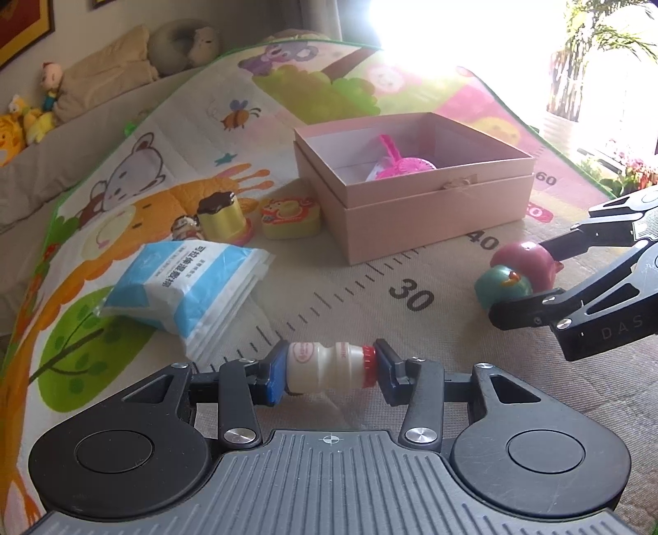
camera depth of the point at (x=566, y=206) ... 286 mm
depth difference (the play mat at (x=369, y=295) farther than the pink-and-teal figurine at (x=514, y=273)) ... 48 mm
the little yogurt bottle at (x=327, y=367) vs the point at (x=337, y=157) farther ... the point at (x=337, y=157)
the point at (x=162, y=363) range from camera ... 183 mm
the point at (x=366, y=131) distance from lens ... 368 mm
the point at (x=305, y=373) range from camera ... 125 mm
